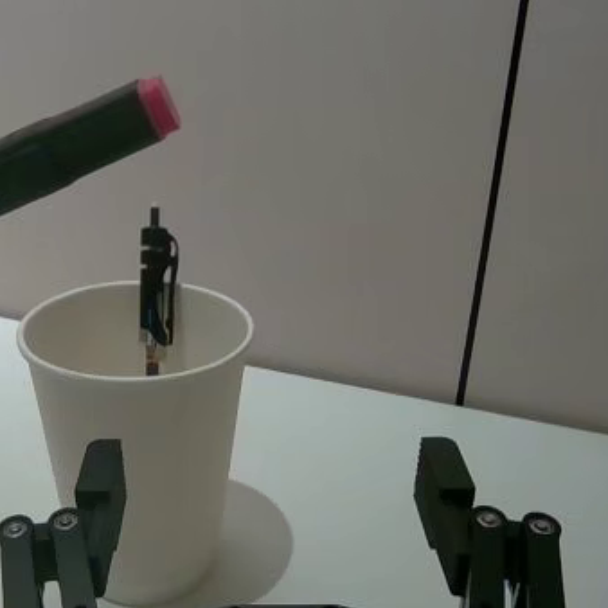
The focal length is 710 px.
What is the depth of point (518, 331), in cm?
41.0
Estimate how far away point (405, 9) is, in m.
0.366
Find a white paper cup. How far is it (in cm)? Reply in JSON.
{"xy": [173, 418], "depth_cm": 24.0}
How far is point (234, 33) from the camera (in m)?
0.402
